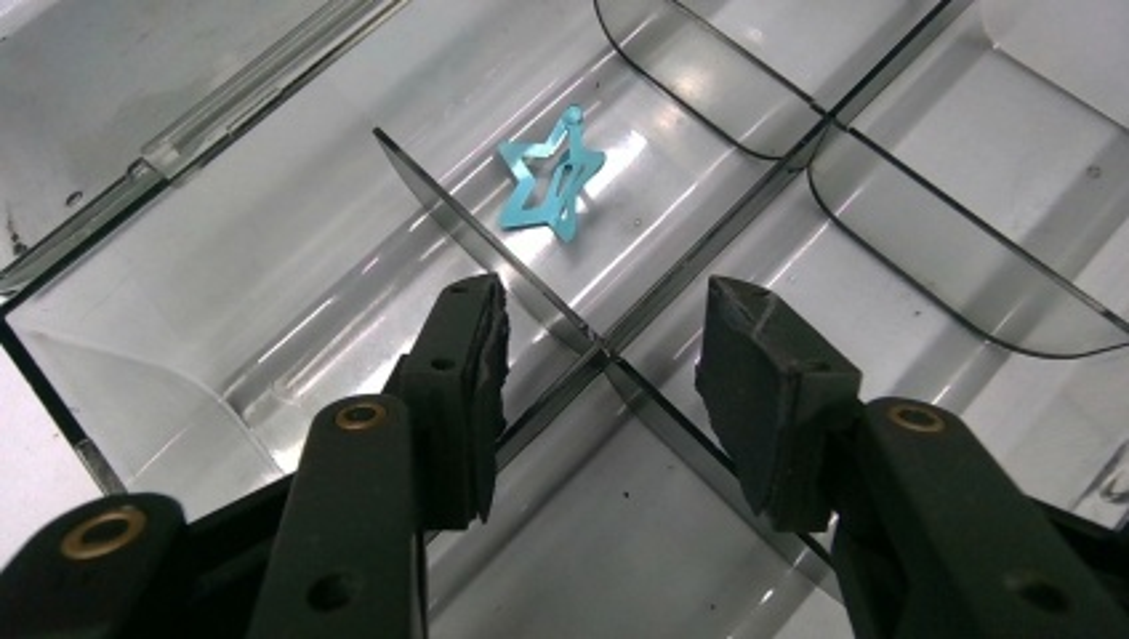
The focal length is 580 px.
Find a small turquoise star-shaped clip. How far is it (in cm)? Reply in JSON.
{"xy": [581, 161], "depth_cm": 12.6}
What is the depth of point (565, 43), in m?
0.14
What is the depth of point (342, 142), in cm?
13.6
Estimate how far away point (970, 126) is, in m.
0.13
